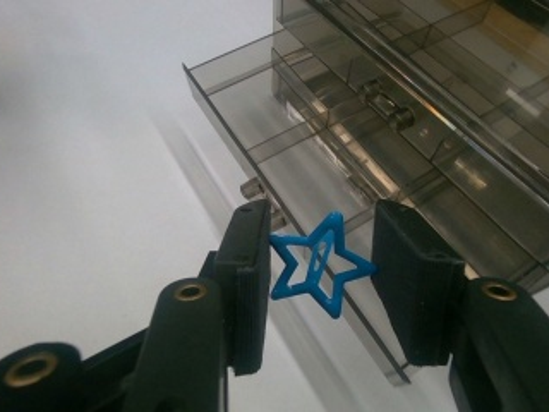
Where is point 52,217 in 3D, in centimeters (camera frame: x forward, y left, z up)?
(25.9, 15.3, -0.8)

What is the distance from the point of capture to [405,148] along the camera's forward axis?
20.8cm

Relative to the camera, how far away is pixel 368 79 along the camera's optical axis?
210mm

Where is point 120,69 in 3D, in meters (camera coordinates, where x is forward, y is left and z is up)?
(0.340, 0.139, 0.124)

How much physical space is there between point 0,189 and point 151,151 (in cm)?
10.7

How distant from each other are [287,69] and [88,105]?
0.172 metres

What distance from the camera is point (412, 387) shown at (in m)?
0.208

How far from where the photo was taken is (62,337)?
21.8 cm

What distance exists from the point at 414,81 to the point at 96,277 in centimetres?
21.8

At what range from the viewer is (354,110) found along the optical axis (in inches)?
9.15

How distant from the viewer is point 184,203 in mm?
267

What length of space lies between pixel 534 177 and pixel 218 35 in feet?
1.034

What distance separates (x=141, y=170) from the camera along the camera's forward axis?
281 millimetres

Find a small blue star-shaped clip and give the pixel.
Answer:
(318, 265)

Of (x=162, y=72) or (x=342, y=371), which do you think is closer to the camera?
(x=342, y=371)

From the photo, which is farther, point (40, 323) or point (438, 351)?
point (40, 323)

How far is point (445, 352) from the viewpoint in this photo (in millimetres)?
75

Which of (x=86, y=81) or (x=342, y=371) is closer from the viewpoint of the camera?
(x=342, y=371)
